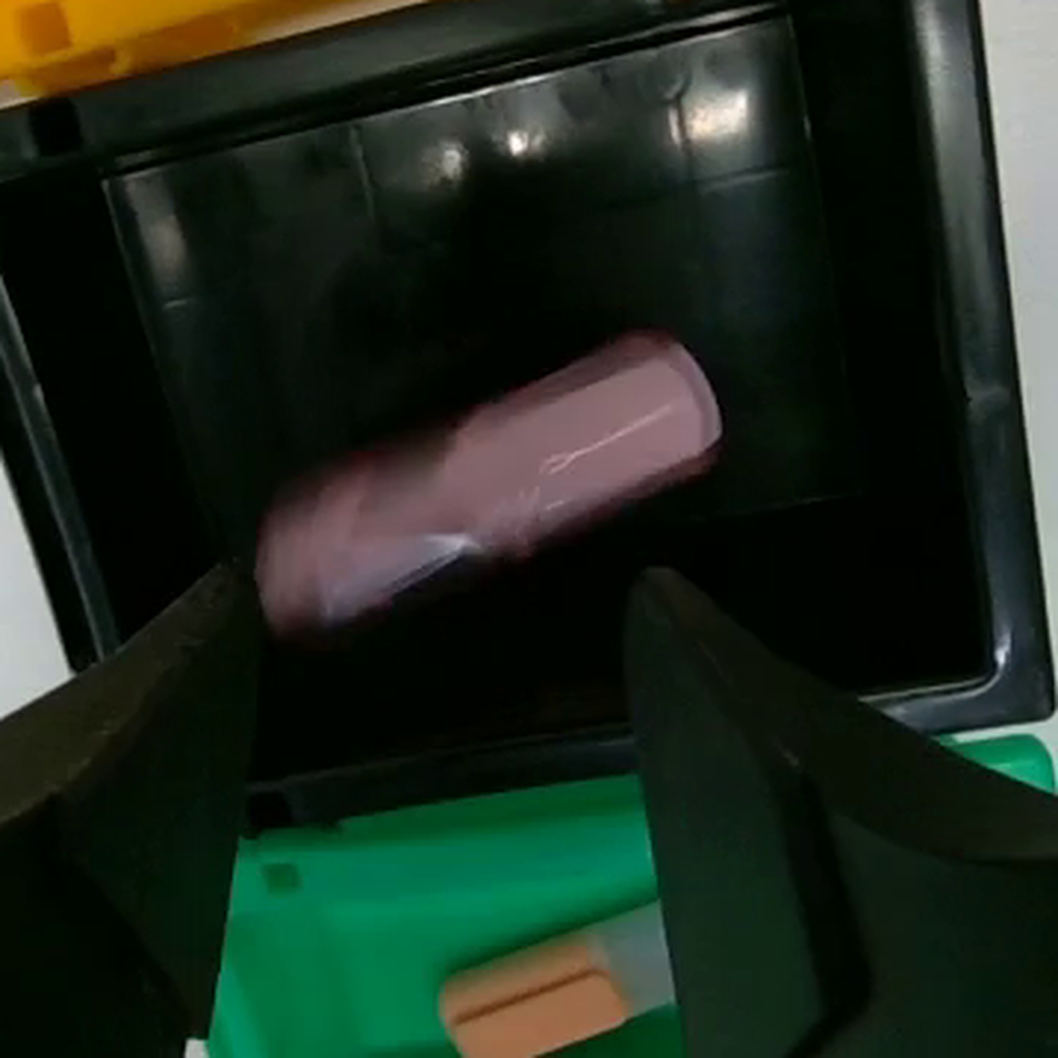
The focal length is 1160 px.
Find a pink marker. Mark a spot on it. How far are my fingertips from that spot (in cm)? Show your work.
Where the fingertips would meet: at (444, 587), depth ≈ 14.9 cm
Pink marker: at (617, 425), depth ≈ 22.7 cm
Forward = object depth - fingertip depth = 22.7 - 14.9 = 7.8 cm
Right of the fingertips ≈ 3.2 cm
Down from the fingertips ≈ -2.0 cm
Straight-line distance = sqrt(forward^2 + right^2 + down^2) = sqrt(7.8^2 + 3.2^2 + (-2.0)^2) = 8.7 cm
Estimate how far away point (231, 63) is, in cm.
15.9
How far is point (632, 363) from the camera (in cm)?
22.6
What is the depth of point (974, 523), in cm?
16.5
